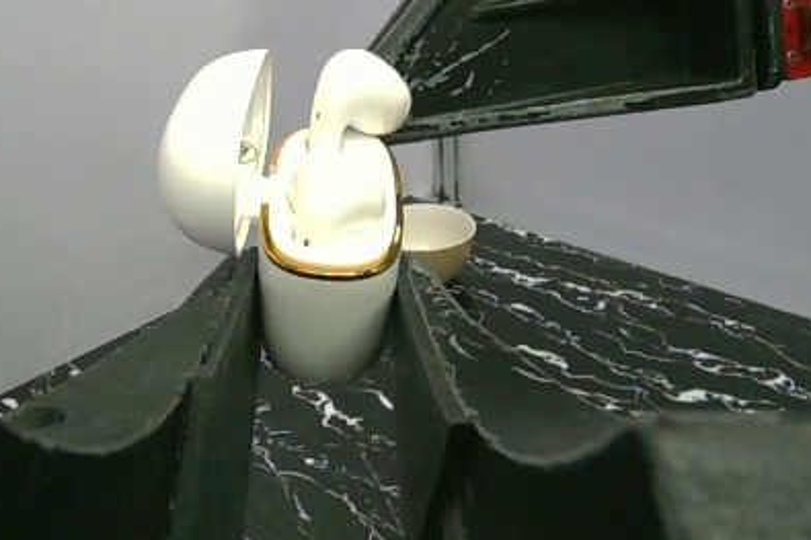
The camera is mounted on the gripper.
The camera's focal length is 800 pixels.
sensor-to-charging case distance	5 in
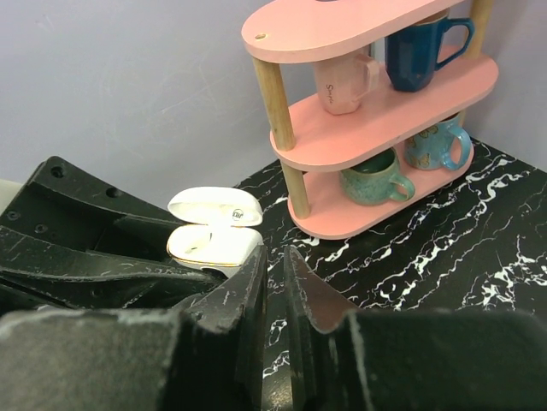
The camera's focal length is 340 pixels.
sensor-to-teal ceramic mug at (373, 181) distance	22 in
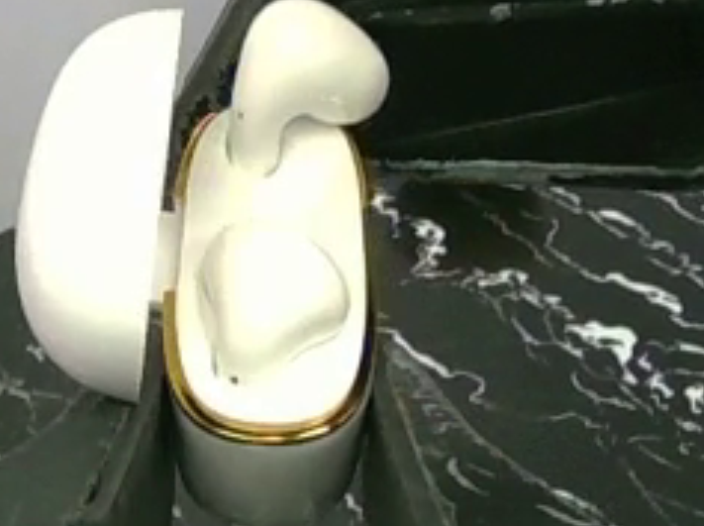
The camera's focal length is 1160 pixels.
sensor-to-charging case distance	5 in
